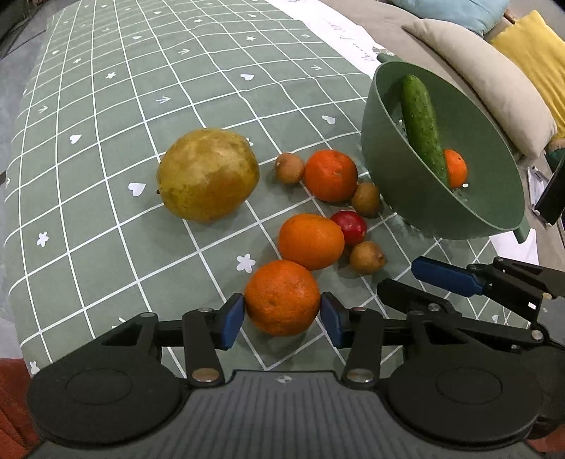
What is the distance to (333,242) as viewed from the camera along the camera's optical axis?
0.17 m

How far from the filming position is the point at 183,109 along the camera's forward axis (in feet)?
0.73

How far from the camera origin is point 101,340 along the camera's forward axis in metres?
0.07

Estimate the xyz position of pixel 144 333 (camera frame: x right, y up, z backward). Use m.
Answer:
(-0.047, -0.033, -0.075)

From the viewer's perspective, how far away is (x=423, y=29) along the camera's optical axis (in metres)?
0.41

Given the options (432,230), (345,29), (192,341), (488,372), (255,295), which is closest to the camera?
(488,372)

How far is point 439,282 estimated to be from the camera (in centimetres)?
16.2

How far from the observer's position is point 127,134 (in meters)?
0.20

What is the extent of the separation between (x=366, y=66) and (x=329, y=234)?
1.055 feet

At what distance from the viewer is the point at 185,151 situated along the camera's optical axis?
14.1 centimetres

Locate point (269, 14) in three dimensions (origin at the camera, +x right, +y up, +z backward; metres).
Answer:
(-0.026, 0.395, -0.346)

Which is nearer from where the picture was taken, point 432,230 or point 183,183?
point 183,183

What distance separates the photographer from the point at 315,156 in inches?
7.70

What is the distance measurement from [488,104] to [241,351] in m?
0.62

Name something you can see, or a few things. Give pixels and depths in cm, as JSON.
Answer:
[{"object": "red fruit", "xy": [349, 227], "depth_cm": 18.5}, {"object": "large yellow-green pear", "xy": [208, 173], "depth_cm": 14.1}, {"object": "green checked tablecloth", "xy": [106, 106], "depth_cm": 20.6}]

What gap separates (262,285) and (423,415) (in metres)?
0.10

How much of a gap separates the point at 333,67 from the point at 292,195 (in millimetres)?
226

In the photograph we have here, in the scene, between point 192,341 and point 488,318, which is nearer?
point 192,341
